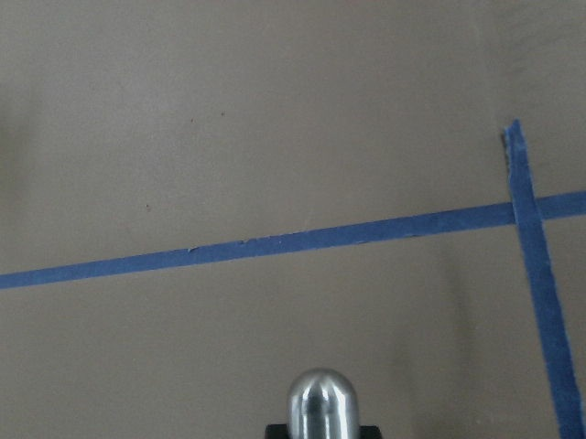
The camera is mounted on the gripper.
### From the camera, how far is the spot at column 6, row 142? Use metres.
~0.315 m

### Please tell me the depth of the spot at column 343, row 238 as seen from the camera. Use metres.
~0.209 m

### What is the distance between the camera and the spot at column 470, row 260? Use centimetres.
~18.6 cm

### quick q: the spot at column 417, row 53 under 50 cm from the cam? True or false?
true

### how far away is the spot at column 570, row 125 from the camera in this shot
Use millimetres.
~182 mm

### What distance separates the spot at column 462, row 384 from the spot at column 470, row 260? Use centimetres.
~5.2 cm

